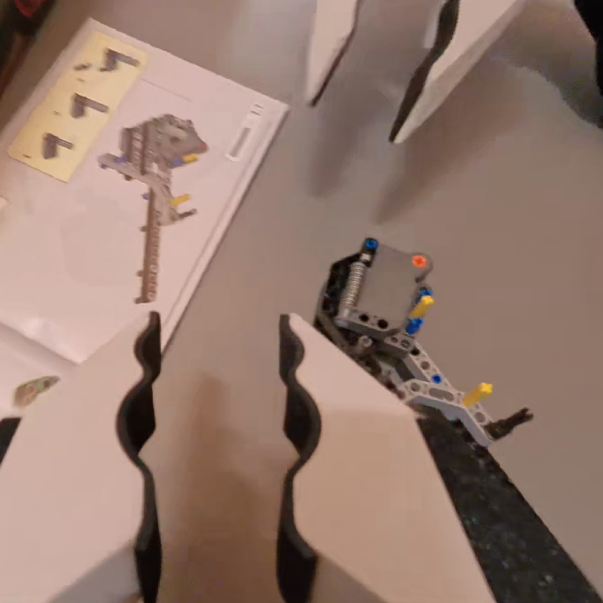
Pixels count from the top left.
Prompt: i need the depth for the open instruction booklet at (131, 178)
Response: 26.2 cm.

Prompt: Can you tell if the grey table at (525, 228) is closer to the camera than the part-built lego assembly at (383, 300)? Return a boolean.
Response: False

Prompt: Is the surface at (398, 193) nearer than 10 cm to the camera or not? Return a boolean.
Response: False

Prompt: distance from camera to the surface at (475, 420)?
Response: 22.0 cm.

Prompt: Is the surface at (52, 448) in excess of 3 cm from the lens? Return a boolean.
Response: True

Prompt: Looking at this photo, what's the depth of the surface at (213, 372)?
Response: 23.1 cm.

